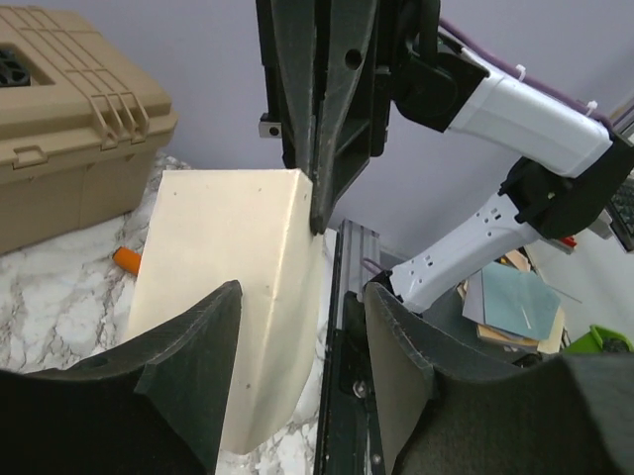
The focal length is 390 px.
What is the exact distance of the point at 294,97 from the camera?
18.3 cm

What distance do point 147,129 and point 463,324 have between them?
691mm

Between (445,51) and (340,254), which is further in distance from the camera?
(340,254)

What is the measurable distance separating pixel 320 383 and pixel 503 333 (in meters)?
0.45

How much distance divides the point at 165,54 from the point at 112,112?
0.959 feet

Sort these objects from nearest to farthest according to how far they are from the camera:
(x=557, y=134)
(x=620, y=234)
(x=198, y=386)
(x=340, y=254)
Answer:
(x=198, y=386)
(x=557, y=134)
(x=620, y=234)
(x=340, y=254)

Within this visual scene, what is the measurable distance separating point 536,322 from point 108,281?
0.81 metres

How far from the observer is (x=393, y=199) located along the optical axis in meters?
0.83

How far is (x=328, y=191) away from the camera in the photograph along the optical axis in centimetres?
17.8

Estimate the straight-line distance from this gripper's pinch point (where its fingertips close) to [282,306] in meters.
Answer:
0.01

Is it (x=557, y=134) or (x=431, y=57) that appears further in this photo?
(x=557, y=134)

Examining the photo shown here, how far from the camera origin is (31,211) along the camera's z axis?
459mm

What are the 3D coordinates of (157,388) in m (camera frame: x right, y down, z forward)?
(-0.031, 0.027, 0.072)

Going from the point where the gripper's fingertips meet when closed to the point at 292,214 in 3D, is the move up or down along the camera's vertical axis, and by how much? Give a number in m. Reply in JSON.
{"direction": "up", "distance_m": 0.030}

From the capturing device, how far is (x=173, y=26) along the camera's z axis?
2.098 feet

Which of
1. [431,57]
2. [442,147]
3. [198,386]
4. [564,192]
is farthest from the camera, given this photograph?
[442,147]

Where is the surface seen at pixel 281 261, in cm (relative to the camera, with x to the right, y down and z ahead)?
(-1.5, 0.7, 15.0)

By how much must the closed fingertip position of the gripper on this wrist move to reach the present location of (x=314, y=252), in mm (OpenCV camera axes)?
(4, -14, 37)

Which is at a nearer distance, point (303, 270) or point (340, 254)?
point (303, 270)

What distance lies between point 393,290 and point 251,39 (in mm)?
469

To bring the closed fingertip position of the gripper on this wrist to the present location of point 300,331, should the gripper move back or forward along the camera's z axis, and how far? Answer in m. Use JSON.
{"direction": "forward", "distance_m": 0.024}

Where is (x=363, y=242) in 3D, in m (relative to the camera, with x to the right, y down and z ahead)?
(0.094, 0.002, 0.856)

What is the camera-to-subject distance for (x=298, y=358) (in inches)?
6.91

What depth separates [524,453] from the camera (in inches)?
1.63

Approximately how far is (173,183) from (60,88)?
348mm

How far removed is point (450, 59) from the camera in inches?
11.35

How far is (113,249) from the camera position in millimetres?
567
